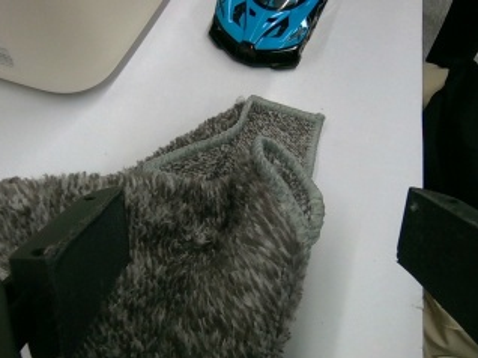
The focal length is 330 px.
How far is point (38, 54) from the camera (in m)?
0.163
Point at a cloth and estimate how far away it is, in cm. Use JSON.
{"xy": [217, 226], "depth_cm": 14.5}
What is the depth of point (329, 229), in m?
0.176
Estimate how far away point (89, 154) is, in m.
0.185
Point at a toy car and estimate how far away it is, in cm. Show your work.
Position in the image: (266, 26)
Opposite edges: (211, 34), (310, 34)
Size in pixels = 310 - 211 = 99 px
Actual size ≈ 6.7 cm
Depth = focal length · actual size / size in pixels = 330 · 6.7 / 99 = 22.3 cm
